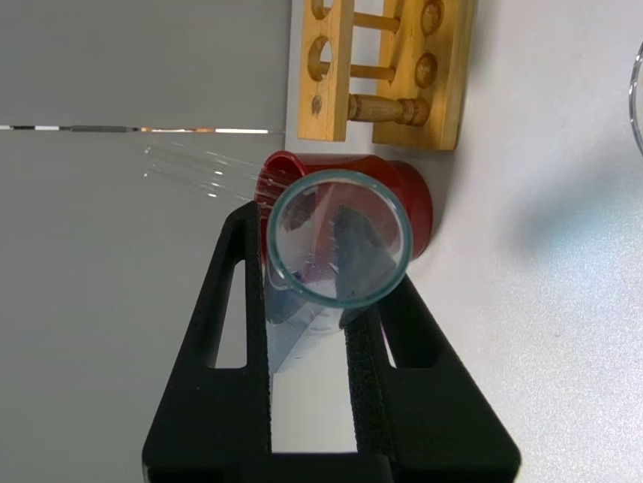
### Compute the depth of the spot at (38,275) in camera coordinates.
388 millimetres

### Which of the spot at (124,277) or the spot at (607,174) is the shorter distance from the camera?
the spot at (607,174)

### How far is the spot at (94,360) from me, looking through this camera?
436 millimetres

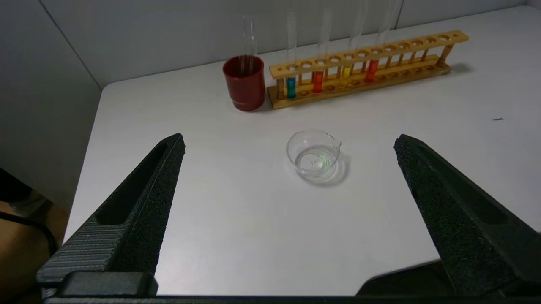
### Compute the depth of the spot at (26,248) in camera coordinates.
1260 millimetres

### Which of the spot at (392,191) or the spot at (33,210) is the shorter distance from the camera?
the spot at (392,191)

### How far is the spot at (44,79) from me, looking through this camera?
664 millimetres

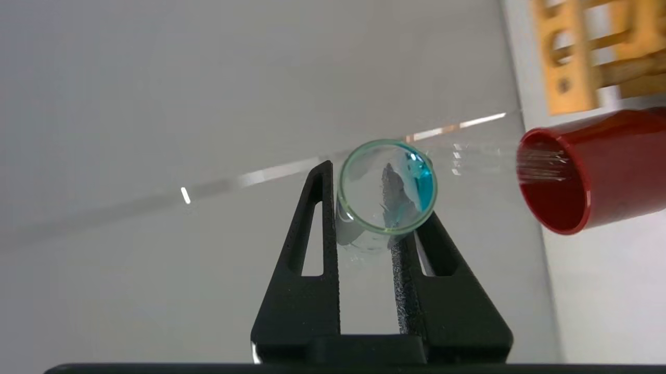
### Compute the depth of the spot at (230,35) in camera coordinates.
397 millimetres

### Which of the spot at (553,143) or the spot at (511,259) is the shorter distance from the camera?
the spot at (553,143)

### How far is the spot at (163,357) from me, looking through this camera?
459 millimetres

